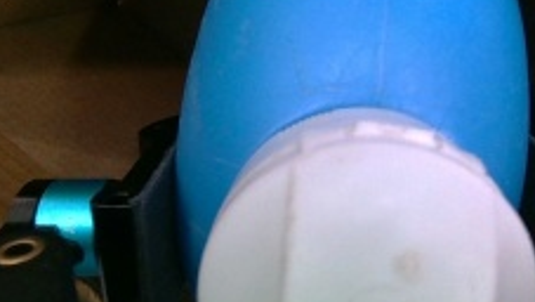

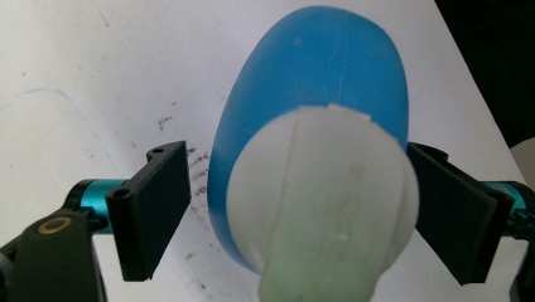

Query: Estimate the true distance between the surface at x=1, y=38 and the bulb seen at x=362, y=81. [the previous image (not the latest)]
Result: 110 mm.
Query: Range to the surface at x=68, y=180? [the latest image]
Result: 244 mm.
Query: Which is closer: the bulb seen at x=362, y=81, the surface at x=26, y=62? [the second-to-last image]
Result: The bulb seen at x=362, y=81.
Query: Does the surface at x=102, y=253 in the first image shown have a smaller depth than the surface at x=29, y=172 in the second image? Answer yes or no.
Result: Yes.
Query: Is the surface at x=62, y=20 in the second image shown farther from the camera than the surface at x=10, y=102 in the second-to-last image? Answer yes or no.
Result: Yes.
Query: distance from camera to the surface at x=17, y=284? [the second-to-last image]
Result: 65 mm.
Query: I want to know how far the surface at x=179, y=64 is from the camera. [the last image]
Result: 233 mm.
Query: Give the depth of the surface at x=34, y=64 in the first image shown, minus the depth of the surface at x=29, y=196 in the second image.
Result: -105 mm.
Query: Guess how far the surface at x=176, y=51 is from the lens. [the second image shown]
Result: 232 mm.
